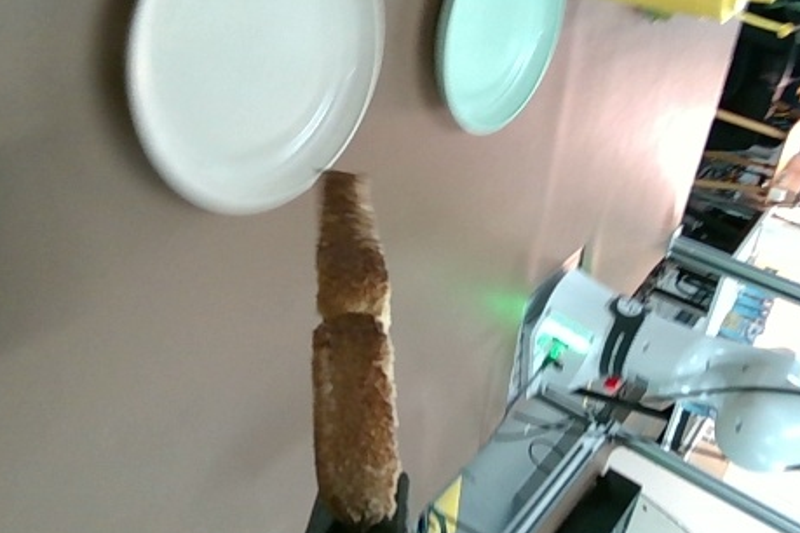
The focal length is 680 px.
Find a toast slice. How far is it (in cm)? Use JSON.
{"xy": [354, 368], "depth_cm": 13.6}
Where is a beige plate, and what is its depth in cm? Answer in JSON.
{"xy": [257, 44], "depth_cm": 43.6}
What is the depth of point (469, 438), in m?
1.046
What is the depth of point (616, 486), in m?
2.059
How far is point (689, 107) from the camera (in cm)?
133.9
